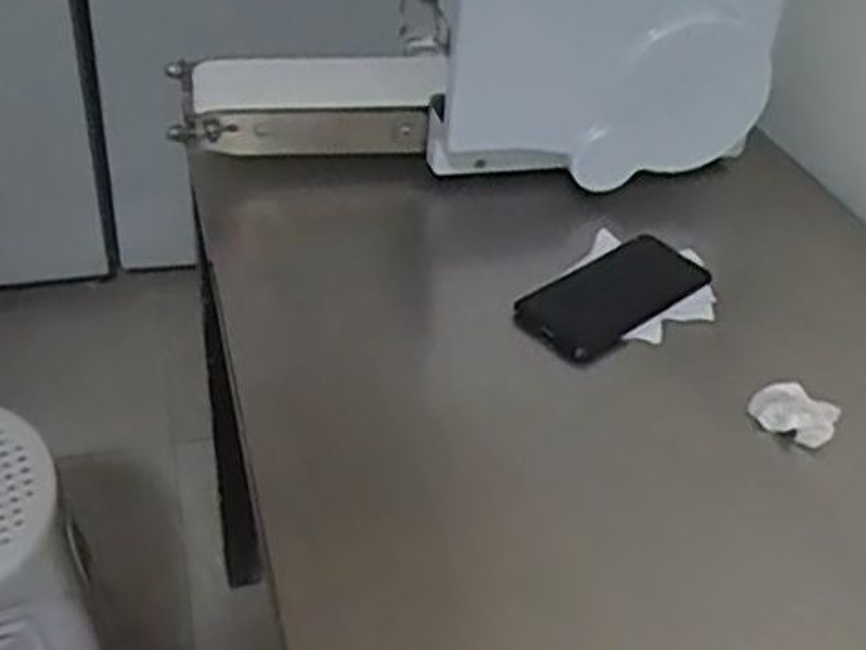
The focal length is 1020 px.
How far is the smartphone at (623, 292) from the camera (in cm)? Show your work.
Edges: (536, 339), (684, 256)
Physical size across the view: about 14.0 cm
Size in pixels = sqrt((684 - 536)^2 + (339 - 256)^2) = 170 px
Depth = focal length * physical size / size in pixels = 1020 * 14.0 / 170 = 84.0 cm
